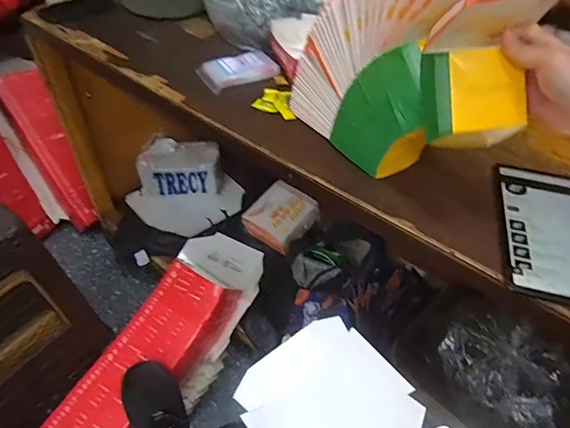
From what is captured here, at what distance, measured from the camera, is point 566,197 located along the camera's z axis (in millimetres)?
620

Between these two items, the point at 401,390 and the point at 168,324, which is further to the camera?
the point at 168,324

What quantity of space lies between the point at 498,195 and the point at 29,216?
147.1 centimetres

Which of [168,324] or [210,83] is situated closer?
[210,83]

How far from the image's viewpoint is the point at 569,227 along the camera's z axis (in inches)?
22.76

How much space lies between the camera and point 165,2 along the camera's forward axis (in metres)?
1.019

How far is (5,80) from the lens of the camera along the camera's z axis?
1516 mm

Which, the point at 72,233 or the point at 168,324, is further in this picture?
the point at 72,233

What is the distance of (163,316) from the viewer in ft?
3.640

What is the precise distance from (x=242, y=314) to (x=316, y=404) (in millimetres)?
667

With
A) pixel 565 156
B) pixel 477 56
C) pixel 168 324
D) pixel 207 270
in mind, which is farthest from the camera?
pixel 207 270

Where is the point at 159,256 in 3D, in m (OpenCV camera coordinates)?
(-0.390, 0.132, 1.341)

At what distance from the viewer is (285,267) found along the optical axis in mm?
1291

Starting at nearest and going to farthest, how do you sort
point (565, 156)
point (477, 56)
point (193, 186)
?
point (477, 56), point (565, 156), point (193, 186)

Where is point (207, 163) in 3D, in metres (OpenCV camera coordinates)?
(-0.272, -0.177, 1.503)

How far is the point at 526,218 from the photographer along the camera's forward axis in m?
0.584

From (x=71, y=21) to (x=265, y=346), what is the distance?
0.926 meters

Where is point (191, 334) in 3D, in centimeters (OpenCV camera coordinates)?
(-23.5, 30.3, 108.8)

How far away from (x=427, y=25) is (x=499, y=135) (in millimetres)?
158

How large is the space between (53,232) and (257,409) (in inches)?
51.68

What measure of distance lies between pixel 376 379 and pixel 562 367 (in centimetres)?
51.4

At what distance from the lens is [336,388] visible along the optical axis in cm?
52.5

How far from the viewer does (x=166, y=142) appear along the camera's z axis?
146.4cm
